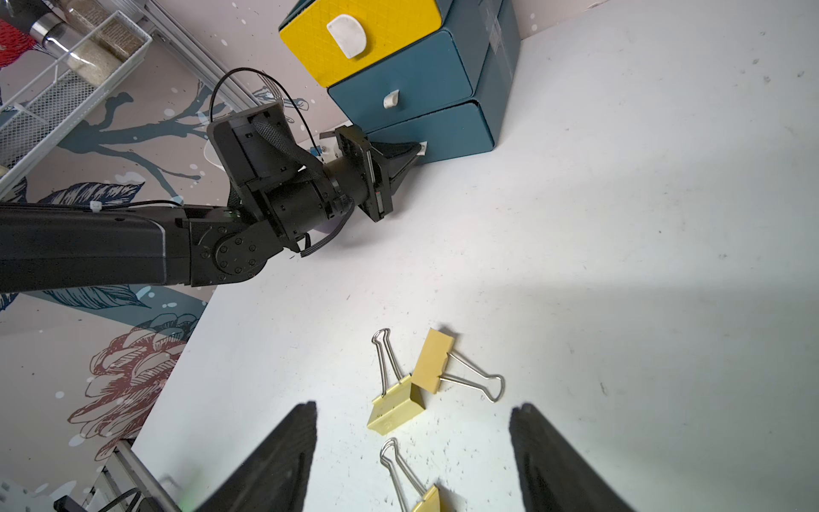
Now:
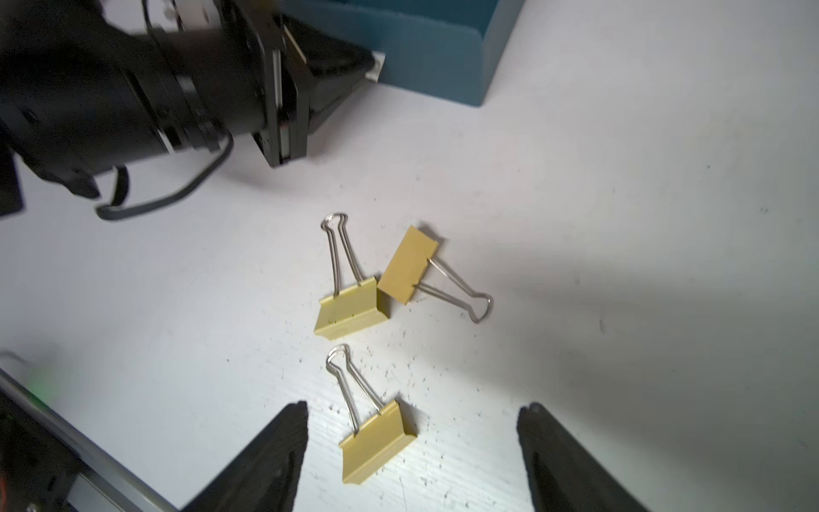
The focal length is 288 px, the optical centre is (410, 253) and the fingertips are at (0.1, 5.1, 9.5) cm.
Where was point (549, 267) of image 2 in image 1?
[546, 342]
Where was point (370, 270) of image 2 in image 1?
[407, 369]
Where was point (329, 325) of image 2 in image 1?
[377, 418]
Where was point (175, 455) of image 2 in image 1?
out of view
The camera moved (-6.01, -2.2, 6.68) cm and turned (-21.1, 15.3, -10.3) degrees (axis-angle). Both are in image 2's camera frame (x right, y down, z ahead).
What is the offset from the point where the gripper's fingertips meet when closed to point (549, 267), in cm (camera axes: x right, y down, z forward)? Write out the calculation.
Same point in image 1: (546, 342)
Lens distortion: small
Corrected for the turn = (546, 342) rotated by (21.1, -15.3, 10.3) degrees = (449, 244)
Shift in x = 449 − 549 = -100 px
Pixels from centre = 449 − 410 = 39 px
Depth = (focal length × move right − pixels from centre × move ahead) / shift = (288 × (-6.01) − 39 × 6.68) / (-100) = (-1730.88 − 260.52) / (-100) = -1991.4 / (-100) = 19.9 cm
Right of the camera = (x − centre x) × depth / focal length = (549 − 410) × 19.9 / 288 = 9.6 cm
Down from the camera = (y − centre y) × depth / focal length = (267 − 253) × 19.9 / 288 = 1.0 cm
From the fingertips = (right, down, depth) − fingertips = (9.6, 1.0, 19.9) − (0.1, 5.1, 9.5) = (9.5, -4.1, 10.4) cm
Between the fingers? no
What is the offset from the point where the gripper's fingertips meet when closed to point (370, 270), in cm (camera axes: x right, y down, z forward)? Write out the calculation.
Same point in image 1: (407, 369)
Lens distortion: small
Corrected for the turn = (407, 369) rotated by (21.1, -15.3, 10.3) degrees = (320, 250)
Shift in x = 320 − 370 = -50 px
Pixels from centre = 320 − 410 = -90 px
Depth = (focal length × move right − pixels from centre × move ahead) / shift = (288 × (-6.01) − (-90) × 6.68) / (-50) = (-1730.88 − (-601.2)) / (-50) = -1129.68 / (-50) = 22.6 cm
Right of the camera = (x − centre x) × depth / focal length = (370 − 410) × 22.6 / 288 = -3.1 cm
Down from the camera = (y − centre y) × depth / focal length = (270 − 253) × 22.6 / 288 = 1.3 cm
From the fingertips = (right, down, depth) − fingertips = (-3.1, 1.3, 22.6) − (0.1, 5.1, 9.5) = (-3.2, -3.8, 13.1) cm
Between the fingers? no
